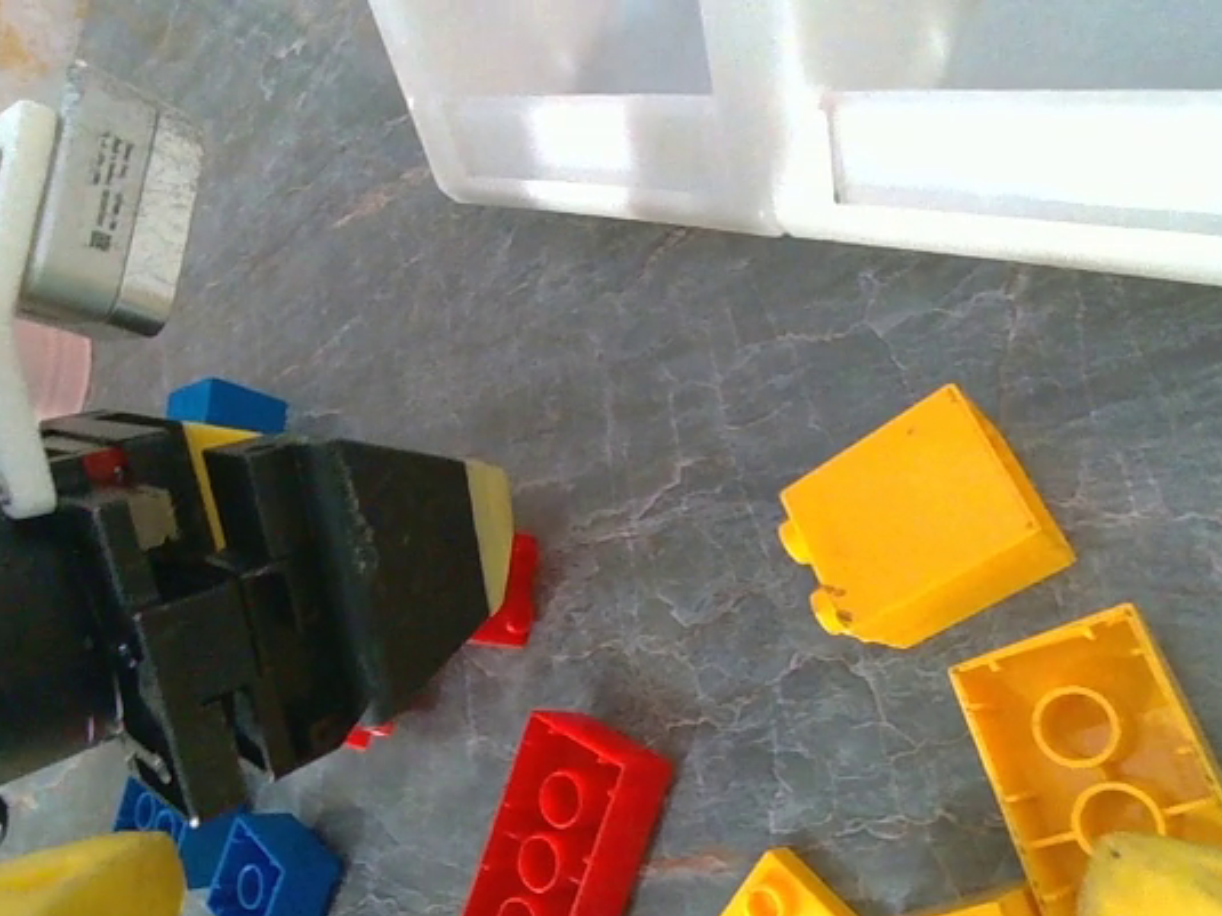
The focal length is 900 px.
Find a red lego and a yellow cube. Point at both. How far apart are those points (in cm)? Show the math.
Red lego: pixel (588, 789), depth ≈ 20.5 cm
Yellow cube: pixel (923, 526), depth ≈ 15.7 cm
Gap across the image ≈ 8.6 cm
Depth gap = 20.5 - 15.7 = 4.8 cm
Total distance = sqrt(gap across the image^2 + depth gap^2) = sqrt(8.6^2 + 4.8^2) = 9.8 cm
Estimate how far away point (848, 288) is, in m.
0.211
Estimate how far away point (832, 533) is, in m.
0.168
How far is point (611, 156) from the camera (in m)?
0.213
